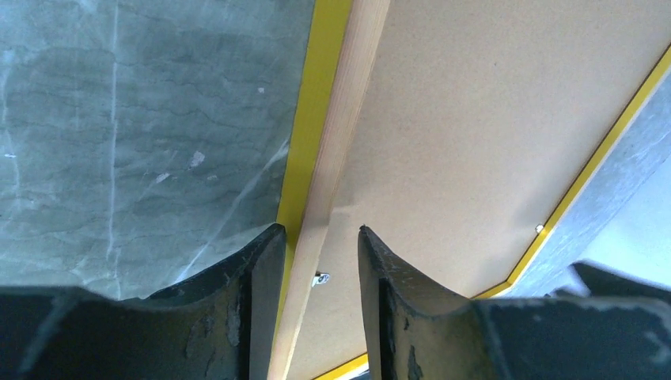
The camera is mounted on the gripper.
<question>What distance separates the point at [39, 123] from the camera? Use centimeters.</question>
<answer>9.0</answer>
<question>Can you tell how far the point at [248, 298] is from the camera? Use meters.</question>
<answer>0.086</answer>
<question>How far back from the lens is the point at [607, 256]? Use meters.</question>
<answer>0.694</answer>
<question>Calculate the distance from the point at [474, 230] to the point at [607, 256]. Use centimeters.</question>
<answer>61.6</answer>
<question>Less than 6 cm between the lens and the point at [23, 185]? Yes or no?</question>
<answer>no</answer>
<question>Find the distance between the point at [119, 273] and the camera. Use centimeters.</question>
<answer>12.9</answer>
